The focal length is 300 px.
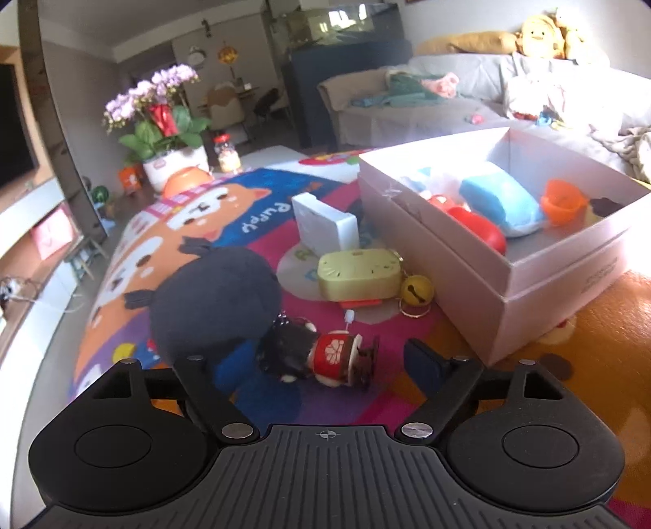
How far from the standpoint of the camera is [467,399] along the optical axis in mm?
72

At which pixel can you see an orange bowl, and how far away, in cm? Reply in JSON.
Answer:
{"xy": [185, 180], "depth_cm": 70.9}

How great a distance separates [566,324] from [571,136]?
89.5 cm

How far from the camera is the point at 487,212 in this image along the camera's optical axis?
209 millimetres

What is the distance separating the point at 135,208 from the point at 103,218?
38.4 cm

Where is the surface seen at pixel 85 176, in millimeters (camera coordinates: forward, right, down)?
(2078, -2241, -845)

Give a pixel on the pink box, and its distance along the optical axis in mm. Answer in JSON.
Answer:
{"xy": [509, 276], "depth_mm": 110}

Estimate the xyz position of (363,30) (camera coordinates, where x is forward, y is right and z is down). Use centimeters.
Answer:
(183.5, 29.5, -185.9)

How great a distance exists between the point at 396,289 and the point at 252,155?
121.6cm

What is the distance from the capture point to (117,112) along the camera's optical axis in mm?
807

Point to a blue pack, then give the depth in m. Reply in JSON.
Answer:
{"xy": [500, 199], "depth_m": 0.203}

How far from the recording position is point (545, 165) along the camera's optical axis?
24.4 cm

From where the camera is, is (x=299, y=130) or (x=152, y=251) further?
(x=299, y=130)

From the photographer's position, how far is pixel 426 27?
1597 mm

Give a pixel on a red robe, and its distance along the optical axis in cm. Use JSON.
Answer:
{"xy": [330, 357], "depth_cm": 14.2}

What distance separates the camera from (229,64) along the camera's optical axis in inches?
165.12

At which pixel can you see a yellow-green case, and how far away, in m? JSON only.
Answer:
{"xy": [357, 272], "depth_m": 0.194}

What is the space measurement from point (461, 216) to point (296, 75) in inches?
81.35

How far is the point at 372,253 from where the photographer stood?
0.681 feet

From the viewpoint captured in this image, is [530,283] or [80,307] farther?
[80,307]

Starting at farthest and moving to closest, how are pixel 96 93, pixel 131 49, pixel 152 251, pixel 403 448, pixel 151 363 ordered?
pixel 131 49
pixel 96 93
pixel 152 251
pixel 151 363
pixel 403 448

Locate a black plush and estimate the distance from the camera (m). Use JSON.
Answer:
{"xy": [212, 300], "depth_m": 0.158}

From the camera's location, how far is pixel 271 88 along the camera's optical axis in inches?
144.85
